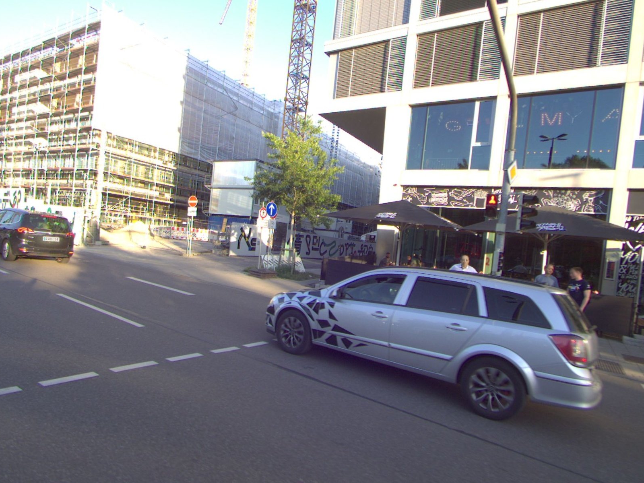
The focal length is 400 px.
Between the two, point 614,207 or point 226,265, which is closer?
point 614,207

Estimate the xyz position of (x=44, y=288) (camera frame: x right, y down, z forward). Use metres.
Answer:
(-5.96, 0.96, 8.16)

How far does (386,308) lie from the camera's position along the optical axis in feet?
16.6

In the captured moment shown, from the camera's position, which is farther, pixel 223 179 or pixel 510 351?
pixel 223 179

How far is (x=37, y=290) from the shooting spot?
25.7 feet

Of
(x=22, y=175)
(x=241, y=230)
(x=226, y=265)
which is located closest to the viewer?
(x=226, y=265)

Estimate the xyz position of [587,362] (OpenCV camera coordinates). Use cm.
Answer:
(255, 112, 395)

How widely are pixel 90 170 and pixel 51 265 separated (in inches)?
1226

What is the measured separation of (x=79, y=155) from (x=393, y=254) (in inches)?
1536

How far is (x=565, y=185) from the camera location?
16021 millimetres

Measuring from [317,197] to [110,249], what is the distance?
13.0 meters

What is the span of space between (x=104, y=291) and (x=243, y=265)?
11.0 metres

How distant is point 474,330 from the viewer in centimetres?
446

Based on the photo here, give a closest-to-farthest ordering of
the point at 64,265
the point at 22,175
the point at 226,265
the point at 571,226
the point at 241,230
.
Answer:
1. the point at 571,226
2. the point at 64,265
3. the point at 226,265
4. the point at 241,230
5. the point at 22,175

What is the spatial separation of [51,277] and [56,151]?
41.0m

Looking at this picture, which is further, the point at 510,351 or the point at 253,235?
the point at 253,235

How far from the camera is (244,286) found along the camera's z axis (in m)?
13.4

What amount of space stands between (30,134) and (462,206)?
4980cm

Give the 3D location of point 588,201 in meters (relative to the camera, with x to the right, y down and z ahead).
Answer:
(10.11, -1.47, 15.80)

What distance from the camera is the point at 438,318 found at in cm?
466

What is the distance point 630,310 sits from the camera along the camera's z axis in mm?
10190

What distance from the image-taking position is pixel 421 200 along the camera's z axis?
62.1 feet

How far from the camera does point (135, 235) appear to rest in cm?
2806
